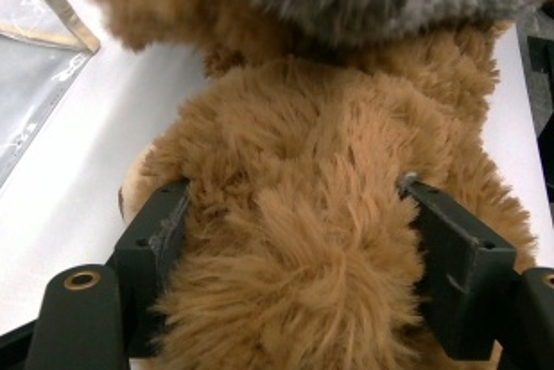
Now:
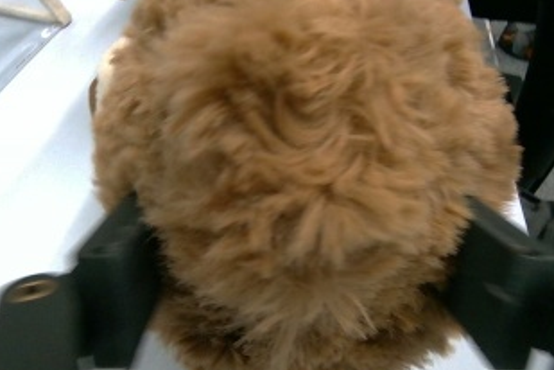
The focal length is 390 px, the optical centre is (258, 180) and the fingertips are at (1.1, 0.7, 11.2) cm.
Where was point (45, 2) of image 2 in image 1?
[74, 31]
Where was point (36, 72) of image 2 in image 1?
[70, 108]
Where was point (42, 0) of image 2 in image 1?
[71, 30]
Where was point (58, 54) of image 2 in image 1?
[88, 86]
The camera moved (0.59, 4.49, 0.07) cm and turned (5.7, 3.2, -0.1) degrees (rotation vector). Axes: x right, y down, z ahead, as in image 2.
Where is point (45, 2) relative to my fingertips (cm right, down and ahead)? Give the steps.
Same point in image 1: (74, 31)
Lens distortion: small
Corrected for the turn = (74, 31) rotated by (-5.7, -3.2, 0.1) degrees = (53, 70)
Disparity in y = 70 - 2 = 68 px
Pixels from centre = 70 - 180 = -110 px
Depth = (focal length * move down - pixels from centre * move ahead) / disparity = (390 * 4.49 - (-110) * 0.07) / 68 = (1751.1 - (-7.7)) / 68 = 1758.8 / 68 = 25.9 cm
Right of the camera ~ -14.3 cm
Down from the camera ~ -12.0 cm
Offset = (right, down, depth) - fingertips = (-14.3, -12.0, 25.9) - (1.1, 0.7, 11.2) = (-15.4, -12.7, 14.7) cm
Between the fingers? no
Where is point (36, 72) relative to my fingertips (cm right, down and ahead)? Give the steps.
Same point in image 1: (70, 108)
Lens distortion: small
Corrected for the turn = (70, 108) rotated by (-5.7, -3.2, 0.1) degrees = (45, 146)
Disparity in y = 146 - 72 = 74 px
Pixels from centre = 146 - 180 = -34 px
Depth = (focal length * move down - pixels from centre * move ahead) / disparity = (390 * 4.49 - (-34) * 0.07) / 74 = (1751.1 - (-2.38)) / 74 = 1753.48 / 74 = 23.7 cm
Right of the camera ~ -13.7 cm
Down from the camera ~ -6.6 cm
Offset = (right, down, depth) - fingertips = (-13.7, -6.6, 23.7) - (1.1, 0.7, 11.2) = (-14.8, -7.3, 12.5) cm
Between the fingers? no
